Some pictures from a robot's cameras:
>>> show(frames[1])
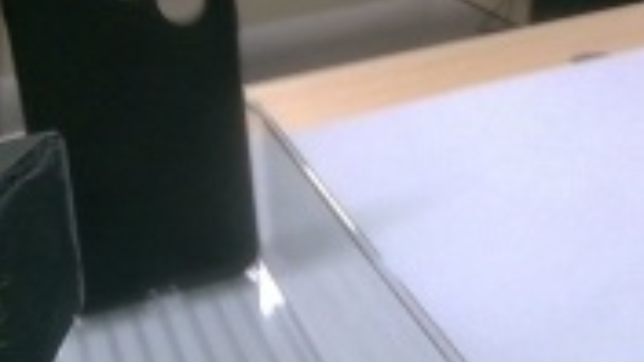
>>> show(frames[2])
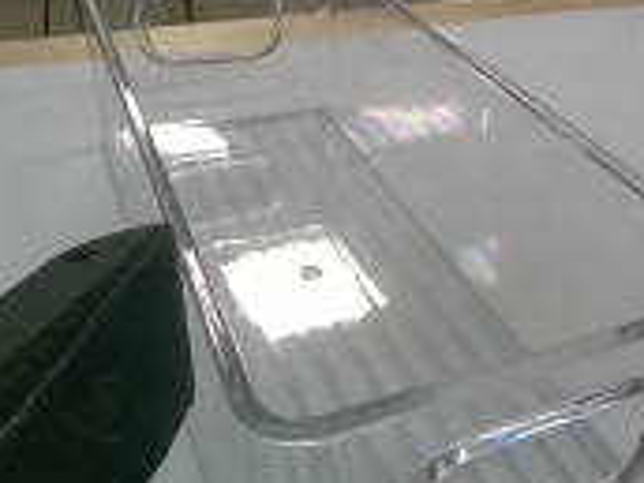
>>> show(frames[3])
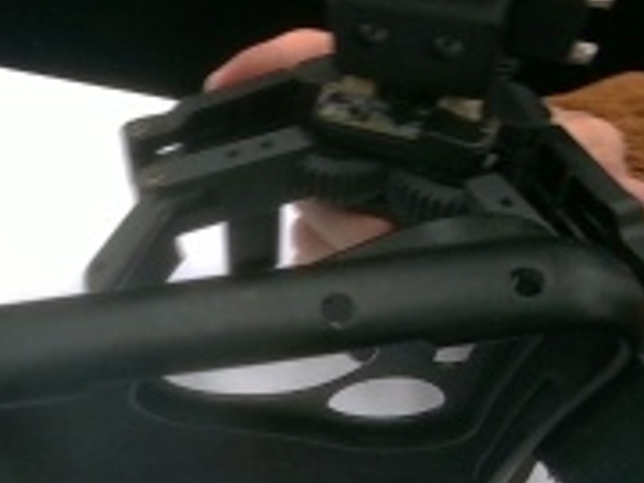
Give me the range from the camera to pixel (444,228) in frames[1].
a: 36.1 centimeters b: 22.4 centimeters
a
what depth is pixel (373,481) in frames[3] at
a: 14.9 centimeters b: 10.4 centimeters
b
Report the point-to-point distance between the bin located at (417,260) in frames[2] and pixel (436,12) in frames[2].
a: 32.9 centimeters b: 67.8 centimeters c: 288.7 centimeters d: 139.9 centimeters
a
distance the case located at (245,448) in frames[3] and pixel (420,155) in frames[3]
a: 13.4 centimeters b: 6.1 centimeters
a
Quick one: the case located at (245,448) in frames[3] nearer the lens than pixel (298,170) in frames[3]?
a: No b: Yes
b
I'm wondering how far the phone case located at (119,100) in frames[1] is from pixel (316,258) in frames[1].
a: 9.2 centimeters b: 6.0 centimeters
a
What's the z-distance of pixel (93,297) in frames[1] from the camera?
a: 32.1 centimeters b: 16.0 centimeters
a
